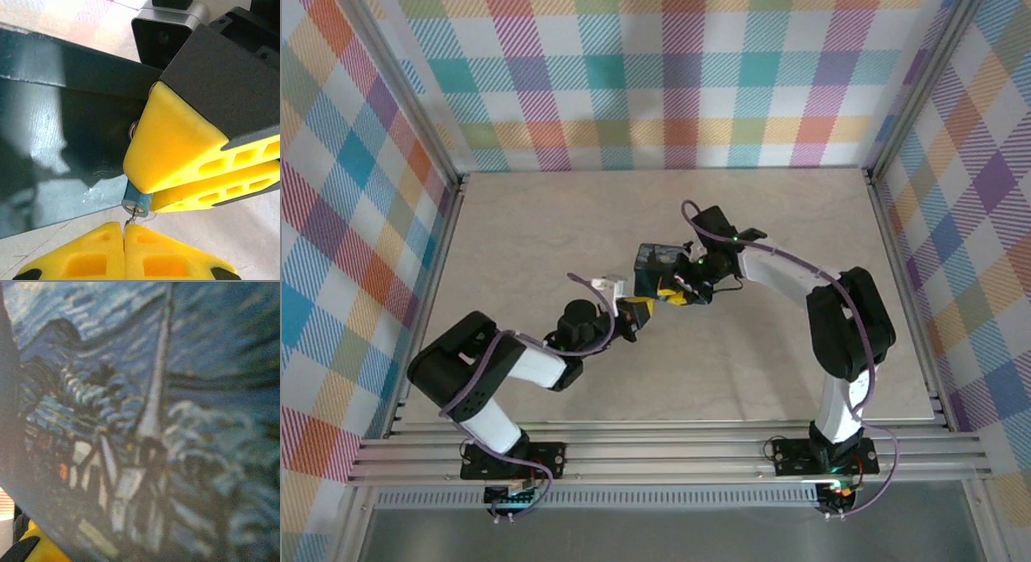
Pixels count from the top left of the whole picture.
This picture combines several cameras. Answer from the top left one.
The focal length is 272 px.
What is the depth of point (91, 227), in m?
0.205
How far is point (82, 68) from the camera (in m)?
0.091
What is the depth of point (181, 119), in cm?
8.9
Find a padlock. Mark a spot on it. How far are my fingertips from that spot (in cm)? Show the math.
Where the fingertips would meet: pixel (125, 239), depth ~ 9.3 cm
Padlock: pixel (138, 202), depth ~ 10.3 cm
Ahead = object depth - fingertip depth = 10.3 - 9.3 = 1.0 cm
Right of the fingertips ~ 0.5 cm
Down from the fingertips ~ -1.0 cm
Straight-line distance = sqrt(ahead**2 + right**2 + down**2) = sqrt(1.0**2 + 0.5**2 + (-1.0)**2) = 1.5 cm
